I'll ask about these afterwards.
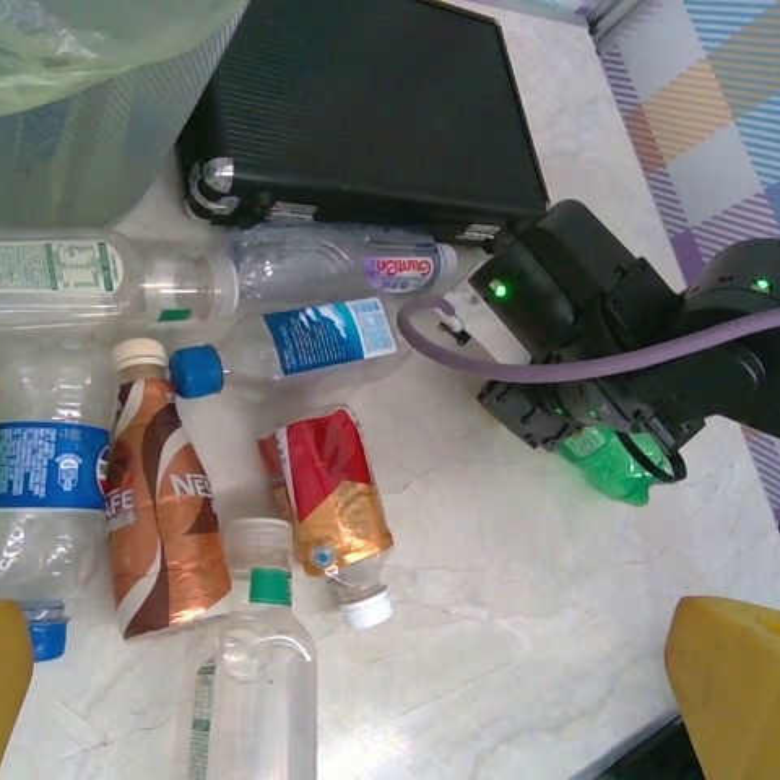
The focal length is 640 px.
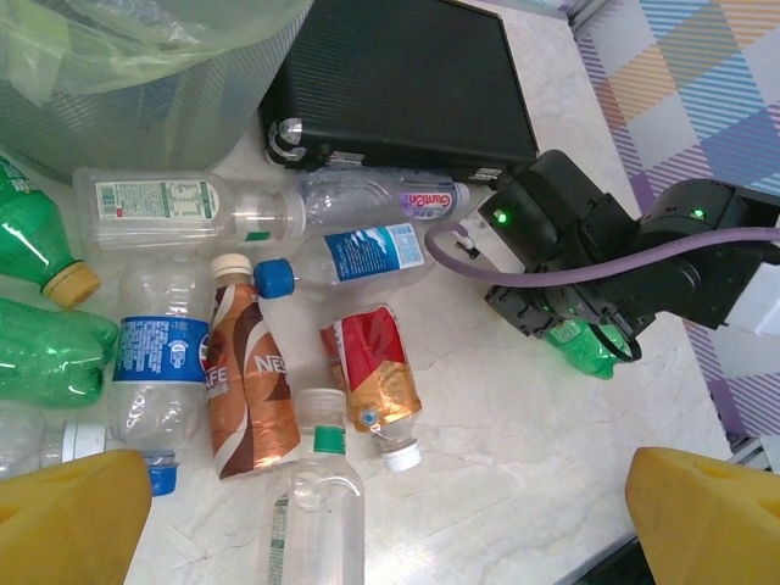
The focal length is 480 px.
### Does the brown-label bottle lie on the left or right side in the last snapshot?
left

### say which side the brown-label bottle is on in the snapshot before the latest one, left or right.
left

